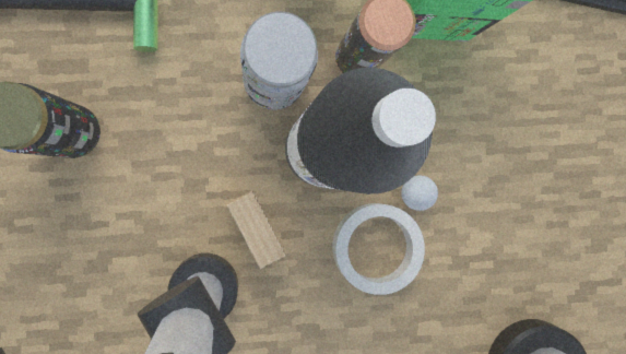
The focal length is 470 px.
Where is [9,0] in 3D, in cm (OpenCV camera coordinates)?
(-33.1, -19.2, 49.0)

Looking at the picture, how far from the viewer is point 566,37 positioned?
1.955ft

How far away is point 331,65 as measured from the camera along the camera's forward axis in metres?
0.56

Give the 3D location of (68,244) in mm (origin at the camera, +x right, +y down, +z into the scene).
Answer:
(-280, 76, 521)

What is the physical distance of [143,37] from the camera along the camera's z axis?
19.88 inches

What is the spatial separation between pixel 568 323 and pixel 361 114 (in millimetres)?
481

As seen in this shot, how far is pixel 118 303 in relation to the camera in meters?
0.53

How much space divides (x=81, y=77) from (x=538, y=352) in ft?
1.99

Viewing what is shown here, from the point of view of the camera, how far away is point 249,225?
0.50 meters

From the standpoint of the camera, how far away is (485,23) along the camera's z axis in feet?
1.68

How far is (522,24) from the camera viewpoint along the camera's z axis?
589 mm

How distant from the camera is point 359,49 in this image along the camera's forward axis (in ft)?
1.51

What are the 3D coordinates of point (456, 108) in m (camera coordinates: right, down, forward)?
(0.172, -0.083, 0.578)

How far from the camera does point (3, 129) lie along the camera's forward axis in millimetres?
372
